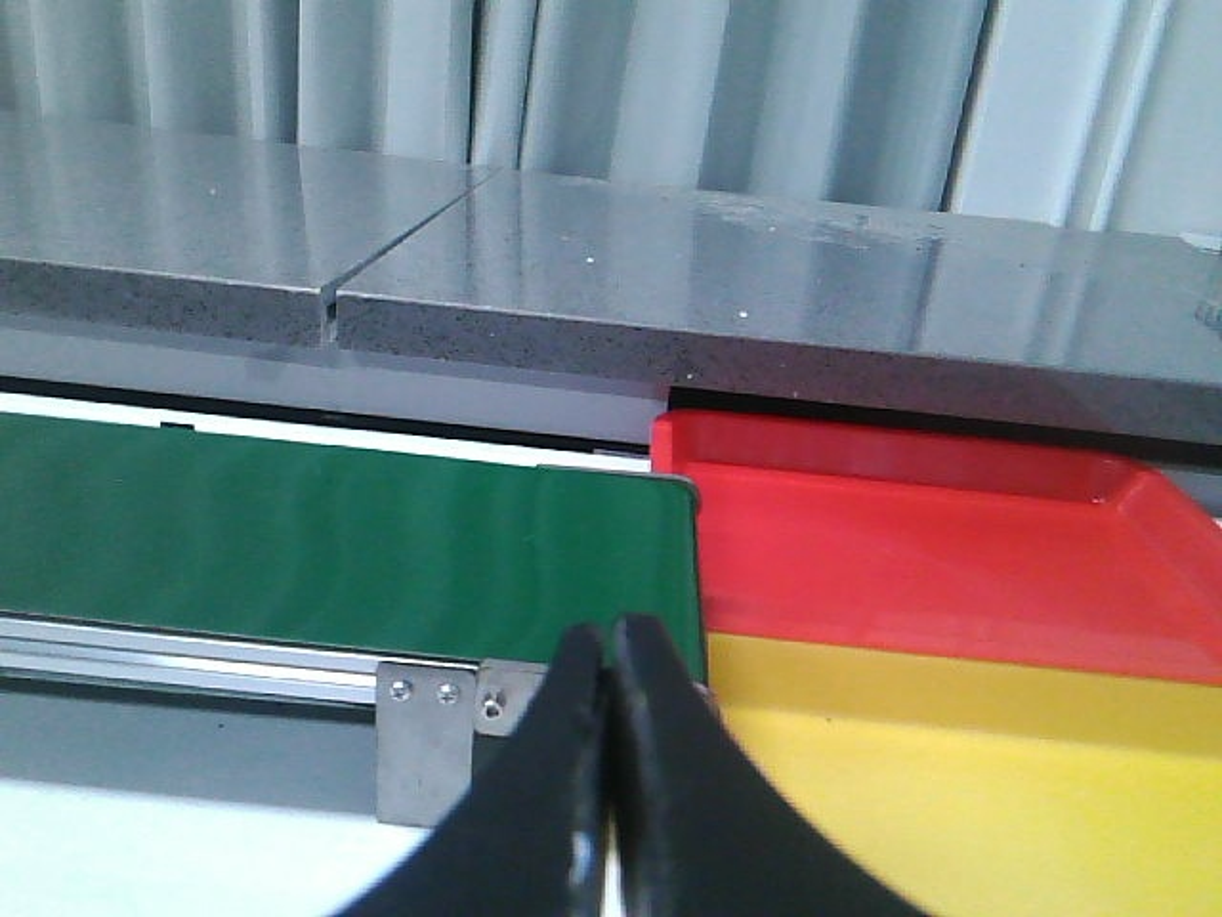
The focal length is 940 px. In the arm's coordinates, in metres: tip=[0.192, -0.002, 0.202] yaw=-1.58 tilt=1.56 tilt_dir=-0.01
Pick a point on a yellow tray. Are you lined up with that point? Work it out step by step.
Yellow tray: at (999, 791)
Going straight down, the gripper lands: below the image
Offset right in the image ≈ 0.159 m
Offset up in the image ≈ 0.198 m
Image right, in the arm's axes = (cos(yaw), sin(yaw)) = (cos(-1.58), sin(-1.58)) = (-0.009, -1.000)
Image up, in the arm's axes = (-sin(yaw), cos(yaw)) = (1.000, -0.009)
Move = offset right × image right + offset up × image up = 0.159 × (-0.009, -1.000) + 0.198 × (1.000, -0.009) = (0.197, -0.161) m
Target = tip + move = (0.192, -0.002) + (0.197, -0.161) = (0.389, -0.163) m
Distance to move = √(0.197² + (-0.161)²) = 0.254 m
Lined up (within 0.02 m)? 0.254 ≥ 0.02, so no
